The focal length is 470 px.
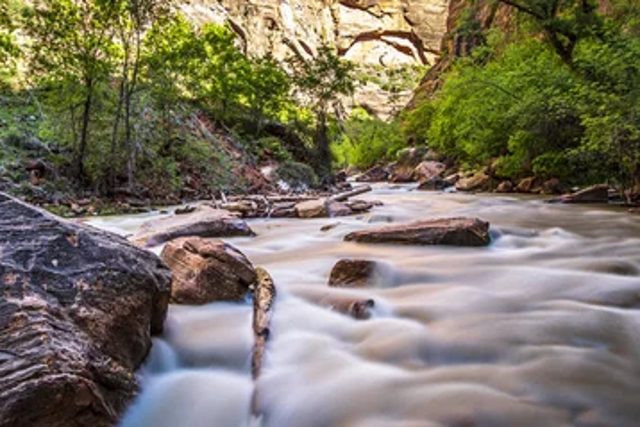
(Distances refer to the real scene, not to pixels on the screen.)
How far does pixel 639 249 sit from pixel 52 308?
293 inches

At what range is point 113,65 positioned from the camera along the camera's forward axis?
13.8 metres

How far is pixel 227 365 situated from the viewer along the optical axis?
357 centimetres

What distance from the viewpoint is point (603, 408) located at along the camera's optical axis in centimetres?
300

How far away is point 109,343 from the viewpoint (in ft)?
9.17

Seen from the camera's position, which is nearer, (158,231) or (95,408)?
(95,408)

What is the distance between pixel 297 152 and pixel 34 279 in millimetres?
26618

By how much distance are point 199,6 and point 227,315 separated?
180 ft

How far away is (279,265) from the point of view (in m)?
6.46

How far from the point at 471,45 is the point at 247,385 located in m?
41.2

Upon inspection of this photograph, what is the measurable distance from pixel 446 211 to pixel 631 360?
31.0ft

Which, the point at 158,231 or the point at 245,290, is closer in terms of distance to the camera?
the point at 245,290

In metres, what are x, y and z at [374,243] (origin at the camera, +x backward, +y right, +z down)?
(-7.70, 0.78, 0.44)

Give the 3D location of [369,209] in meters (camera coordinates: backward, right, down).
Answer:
(-13.07, 1.21, -0.15)

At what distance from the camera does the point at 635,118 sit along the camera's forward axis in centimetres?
978

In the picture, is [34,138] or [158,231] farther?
[34,138]

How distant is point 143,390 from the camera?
3.02 metres

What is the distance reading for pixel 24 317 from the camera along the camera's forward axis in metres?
2.35

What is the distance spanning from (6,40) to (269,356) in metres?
21.1

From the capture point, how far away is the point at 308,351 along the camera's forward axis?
150 inches

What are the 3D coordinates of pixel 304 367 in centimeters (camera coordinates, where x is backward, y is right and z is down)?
(-359, -14, 110)

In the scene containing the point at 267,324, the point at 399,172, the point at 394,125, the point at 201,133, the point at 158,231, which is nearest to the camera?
the point at 267,324

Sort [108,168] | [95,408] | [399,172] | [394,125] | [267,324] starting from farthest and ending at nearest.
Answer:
1. [394,125]
2. [399,172]
3. [108,168]
4. [267,324]
5. [95,408]
